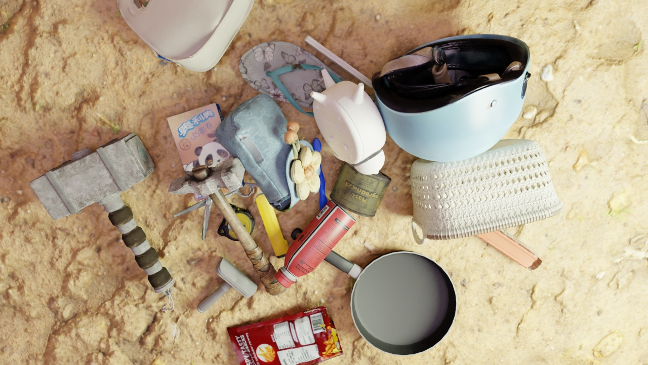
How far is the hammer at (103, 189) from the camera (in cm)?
81.7
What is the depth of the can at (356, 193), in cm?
82.8
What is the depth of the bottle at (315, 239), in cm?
84.4
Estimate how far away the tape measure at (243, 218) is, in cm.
85.4
